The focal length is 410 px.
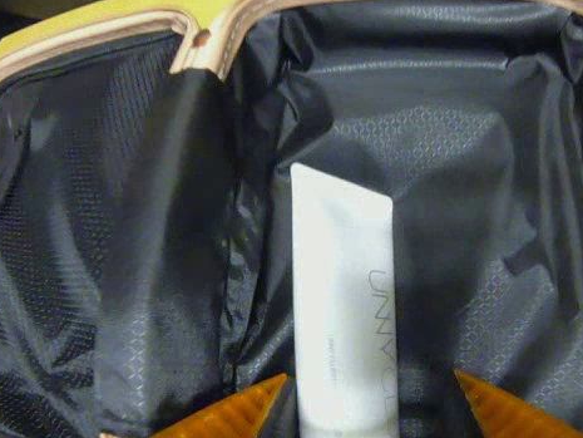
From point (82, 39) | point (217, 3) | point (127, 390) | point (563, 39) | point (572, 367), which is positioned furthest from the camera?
point (217, 3)

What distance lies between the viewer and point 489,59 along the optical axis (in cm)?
20.5

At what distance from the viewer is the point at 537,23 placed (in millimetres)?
174

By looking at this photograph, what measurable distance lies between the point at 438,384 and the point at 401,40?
206mm

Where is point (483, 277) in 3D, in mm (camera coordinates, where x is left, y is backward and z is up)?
(-85, -164, -31)

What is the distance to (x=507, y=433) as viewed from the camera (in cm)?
8.5

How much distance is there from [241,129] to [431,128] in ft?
0.326

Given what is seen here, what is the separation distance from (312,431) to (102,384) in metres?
0.073

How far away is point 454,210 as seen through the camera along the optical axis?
18.0 cm

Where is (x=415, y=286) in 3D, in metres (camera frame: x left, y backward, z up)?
(-0.054, -0.168, -0.034)

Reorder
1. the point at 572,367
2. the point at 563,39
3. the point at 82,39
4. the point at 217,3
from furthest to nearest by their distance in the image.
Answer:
the point at 217,3 → the point at 82,39 → the point at 563,39 → the point at 572,367

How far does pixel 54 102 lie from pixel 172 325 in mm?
179

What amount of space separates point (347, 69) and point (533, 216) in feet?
0.470

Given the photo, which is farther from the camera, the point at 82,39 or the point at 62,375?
the point at 82,39

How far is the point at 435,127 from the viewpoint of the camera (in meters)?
0.199

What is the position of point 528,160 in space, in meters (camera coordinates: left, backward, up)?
(-0.122, -0.181, 0.036)

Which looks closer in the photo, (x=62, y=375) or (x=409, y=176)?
(x=62, y=375)

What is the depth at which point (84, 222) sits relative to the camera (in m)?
0.168

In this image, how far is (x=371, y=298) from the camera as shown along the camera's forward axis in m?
0.130

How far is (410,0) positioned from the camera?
0.182 meters

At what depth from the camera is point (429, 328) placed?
0.523 ft

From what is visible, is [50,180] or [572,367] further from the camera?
[50,180]

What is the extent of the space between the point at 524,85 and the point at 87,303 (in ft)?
0.866
